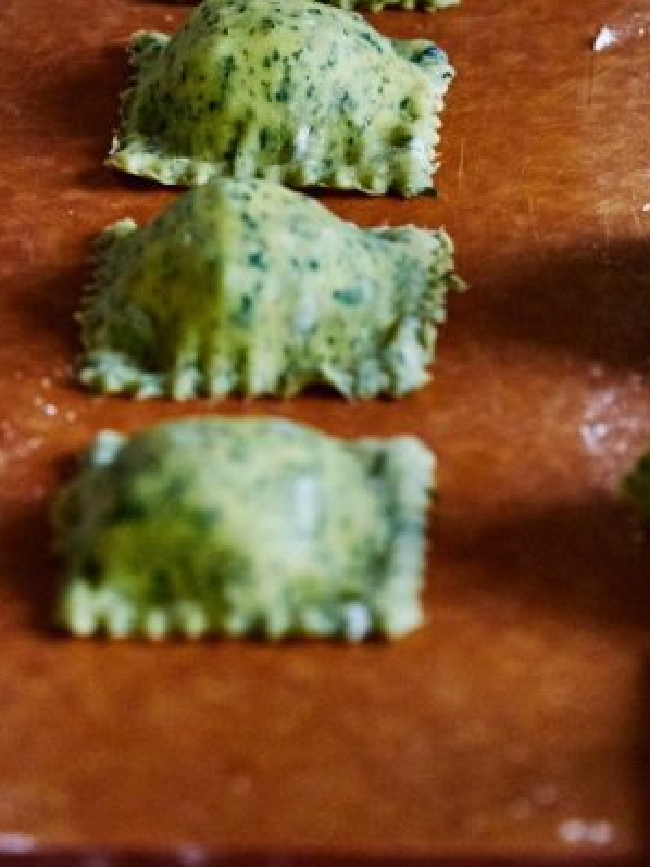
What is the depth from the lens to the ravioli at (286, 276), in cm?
87.9
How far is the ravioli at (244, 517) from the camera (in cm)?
82.3
